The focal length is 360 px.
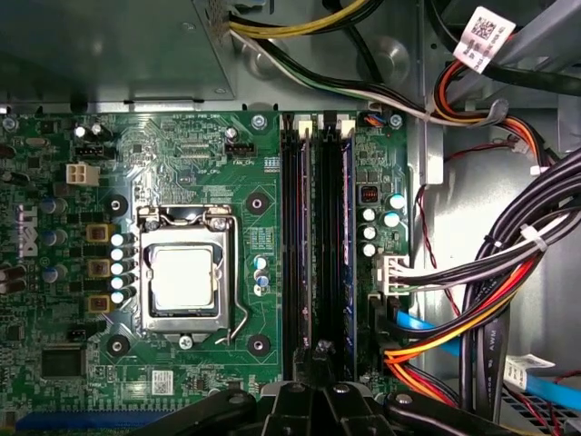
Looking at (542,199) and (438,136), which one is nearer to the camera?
(542,199)

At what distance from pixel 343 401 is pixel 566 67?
139mm

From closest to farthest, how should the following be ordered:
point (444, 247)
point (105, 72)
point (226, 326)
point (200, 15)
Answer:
point (200, 15) → point (105, 72) → point (226, 326) → point (444, 247)

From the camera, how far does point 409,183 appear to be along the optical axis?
0.660ft

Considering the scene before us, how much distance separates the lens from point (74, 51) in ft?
0.468

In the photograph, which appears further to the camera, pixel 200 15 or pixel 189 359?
pixel 189 359

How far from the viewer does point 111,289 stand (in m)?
0.188

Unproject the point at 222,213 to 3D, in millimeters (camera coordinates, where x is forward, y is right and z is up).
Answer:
(190, -35, 5)

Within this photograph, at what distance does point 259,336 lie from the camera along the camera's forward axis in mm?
190

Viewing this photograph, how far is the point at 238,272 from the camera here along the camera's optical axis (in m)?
0.190

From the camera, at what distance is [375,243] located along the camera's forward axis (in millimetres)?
185

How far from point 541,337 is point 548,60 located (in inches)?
6.44

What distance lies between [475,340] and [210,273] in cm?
12.6

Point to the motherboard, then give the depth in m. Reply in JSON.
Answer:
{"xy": [182, 146], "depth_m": 0.192}

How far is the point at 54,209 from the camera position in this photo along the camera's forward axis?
7.42 inches

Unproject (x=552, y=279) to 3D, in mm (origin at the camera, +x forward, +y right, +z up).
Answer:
(211, 156, -33)

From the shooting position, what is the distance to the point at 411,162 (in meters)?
0.201

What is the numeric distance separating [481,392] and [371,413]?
7.1 centimetres
